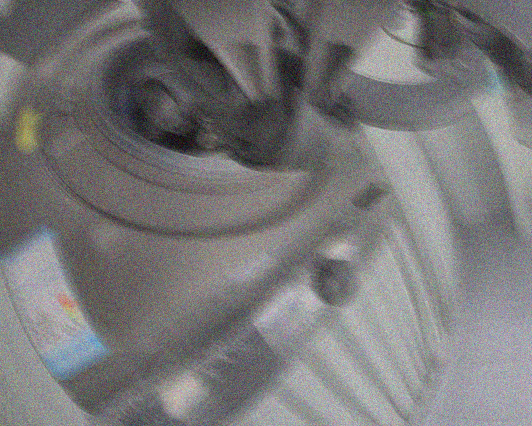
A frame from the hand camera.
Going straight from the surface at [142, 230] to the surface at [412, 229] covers 148.8 centimetres.
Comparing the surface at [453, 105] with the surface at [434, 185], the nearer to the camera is the surface at [453, 105].
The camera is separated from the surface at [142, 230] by 15.2 centimetres.
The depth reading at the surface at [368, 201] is 30.6 centimetres.
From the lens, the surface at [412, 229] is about 109.1 centimetres away.
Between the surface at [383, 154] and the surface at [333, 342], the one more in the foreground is the surface at [333, 342].
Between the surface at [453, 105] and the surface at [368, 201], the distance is 24.7 centimetres.
